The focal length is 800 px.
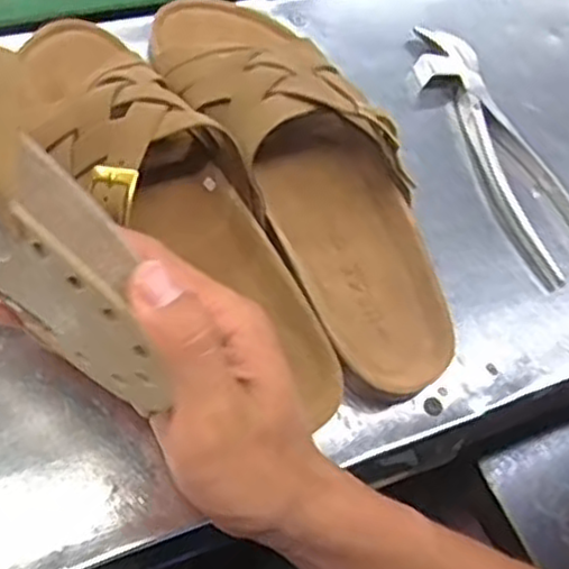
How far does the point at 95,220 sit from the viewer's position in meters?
0.303

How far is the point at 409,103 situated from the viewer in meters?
0.544

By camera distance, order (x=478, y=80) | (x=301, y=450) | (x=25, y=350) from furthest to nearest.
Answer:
1. (x=478, y=80)
2. (x=25, y=350)
3. (x=301, y=450)

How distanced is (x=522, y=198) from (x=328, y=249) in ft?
0.496

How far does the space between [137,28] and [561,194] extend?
0.283 m

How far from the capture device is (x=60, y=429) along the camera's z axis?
0.368 metres

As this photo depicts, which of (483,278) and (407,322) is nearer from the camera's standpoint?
(407,322)

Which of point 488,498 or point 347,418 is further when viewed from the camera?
point 488,498

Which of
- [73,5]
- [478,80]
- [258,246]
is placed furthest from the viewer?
[478,80]

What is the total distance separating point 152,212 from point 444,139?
0.208m

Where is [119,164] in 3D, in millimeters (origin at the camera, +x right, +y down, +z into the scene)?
(-77, -56, 374)

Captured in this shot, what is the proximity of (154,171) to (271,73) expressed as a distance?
0.269 ft

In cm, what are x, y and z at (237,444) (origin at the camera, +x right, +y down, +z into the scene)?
(-1.8, 5.9, 29.3)

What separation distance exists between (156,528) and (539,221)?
1.001 ft

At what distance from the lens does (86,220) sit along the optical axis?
0.300 m

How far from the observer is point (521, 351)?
0.470 m

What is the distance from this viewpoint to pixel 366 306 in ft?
1.441

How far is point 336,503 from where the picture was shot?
32.7 centimetres

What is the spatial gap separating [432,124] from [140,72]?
0.679 feet

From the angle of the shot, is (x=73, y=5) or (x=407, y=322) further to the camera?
(x=73, y=5)

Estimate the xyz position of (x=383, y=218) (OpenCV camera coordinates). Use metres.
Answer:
(0.054, -0.036, 0.460)

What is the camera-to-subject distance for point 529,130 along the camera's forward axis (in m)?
0.546

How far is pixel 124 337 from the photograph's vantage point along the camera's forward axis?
30.7cm
